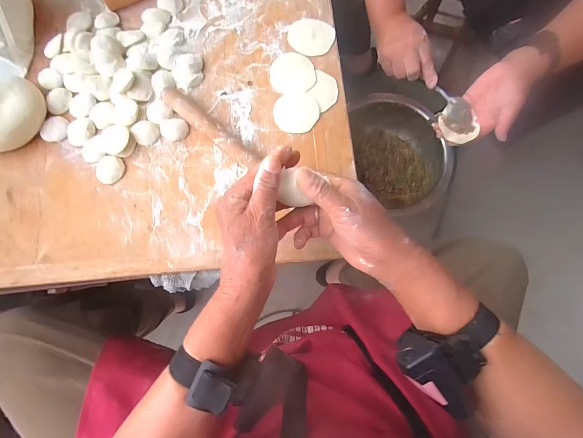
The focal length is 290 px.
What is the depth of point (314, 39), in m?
0.473
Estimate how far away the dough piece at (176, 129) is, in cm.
42.8
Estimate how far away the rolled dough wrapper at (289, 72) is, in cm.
45.7
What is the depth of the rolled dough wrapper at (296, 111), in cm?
44.0
